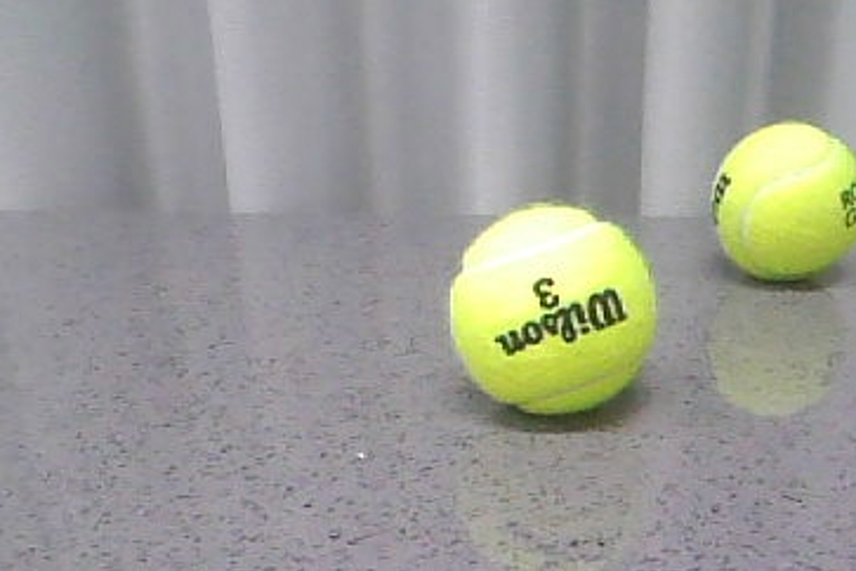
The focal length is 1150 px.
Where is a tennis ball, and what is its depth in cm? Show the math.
Location: (555, 296)
Edges: (552, 206), (552, 414)
Size in the image = 414 - 206 = 208 px
True size ≈ 6.7 cm
Distance from the camera = focal length · true size / size in the image = 1150 · 6.7 / 208 = 37.0 cm
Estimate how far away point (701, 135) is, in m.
0.633
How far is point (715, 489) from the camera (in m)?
0.341
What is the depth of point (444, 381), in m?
0.421
